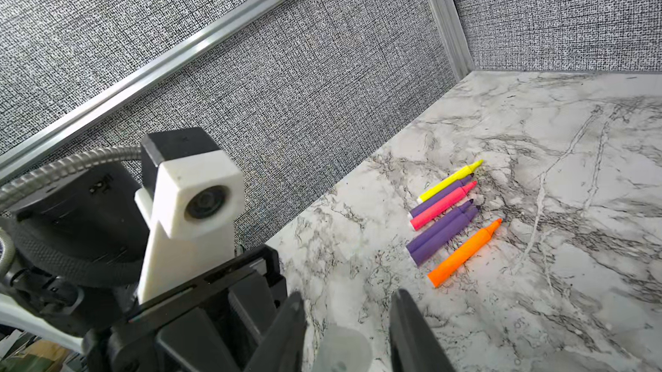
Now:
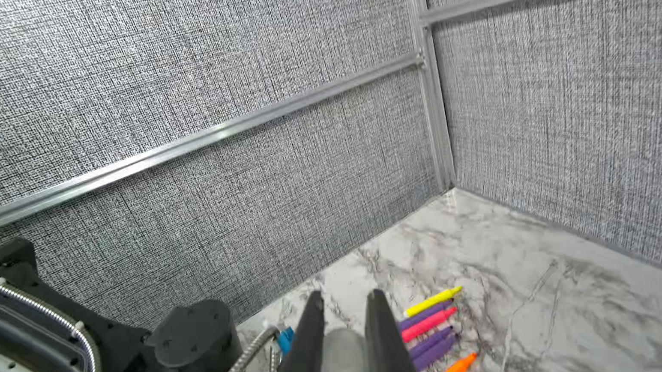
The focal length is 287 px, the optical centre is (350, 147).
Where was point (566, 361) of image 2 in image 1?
[617, 203]
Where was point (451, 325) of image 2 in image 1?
[471, 199]
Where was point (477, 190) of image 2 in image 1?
[499, 66]
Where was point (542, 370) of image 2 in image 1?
[586, 218]
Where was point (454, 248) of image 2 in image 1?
[473, 128]
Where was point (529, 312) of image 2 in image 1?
[567, 165]
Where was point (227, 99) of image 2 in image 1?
[184, 15]
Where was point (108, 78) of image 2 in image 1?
[46, 12]
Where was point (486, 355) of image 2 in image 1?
[514, 219]
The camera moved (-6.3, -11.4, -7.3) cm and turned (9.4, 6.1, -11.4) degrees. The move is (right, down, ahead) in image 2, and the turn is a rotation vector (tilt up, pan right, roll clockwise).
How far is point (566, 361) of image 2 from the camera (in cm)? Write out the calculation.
In image 1: (617, 203)
Lens distortion: small, but non-square pixels can throw off triangulation
Estimated depth ≈ 40.3 cm
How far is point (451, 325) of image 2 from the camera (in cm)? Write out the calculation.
In image 1: (471, 199)
Lens distortion: small, but non-square pixels can throw off triangulation
Estimated depth ≈ 49.0 cm
